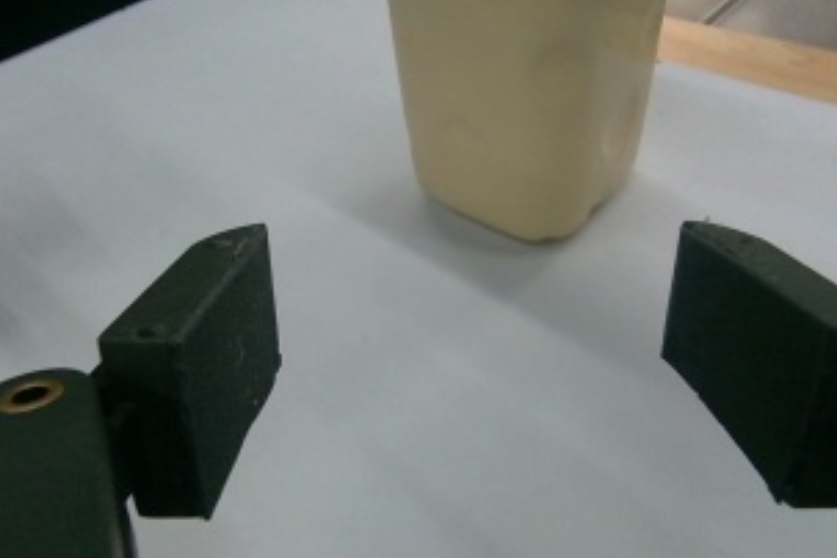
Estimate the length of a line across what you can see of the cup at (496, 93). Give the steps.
Physical span ≈ 9.7 cm
Edge pixels: (401, 93), (647, 93)
Span in the image = 647 − 401 = 246 px
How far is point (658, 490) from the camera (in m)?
0.181
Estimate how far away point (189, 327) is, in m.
0.073
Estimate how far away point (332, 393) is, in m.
0.216
